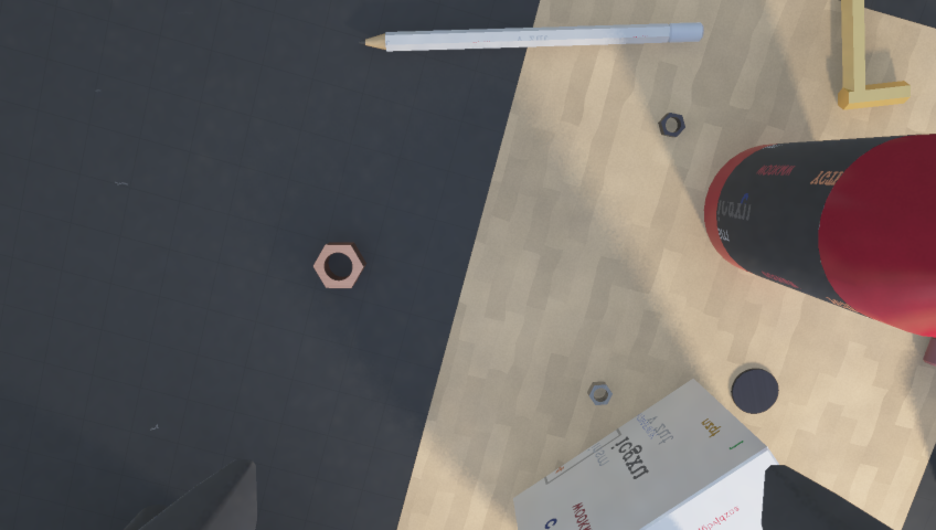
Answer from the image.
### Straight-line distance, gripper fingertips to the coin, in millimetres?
~220 mm

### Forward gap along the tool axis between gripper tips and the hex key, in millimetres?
~165 mm

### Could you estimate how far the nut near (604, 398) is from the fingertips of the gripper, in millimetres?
~188 mm

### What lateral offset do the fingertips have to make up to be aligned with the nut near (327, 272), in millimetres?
70 mm to the left

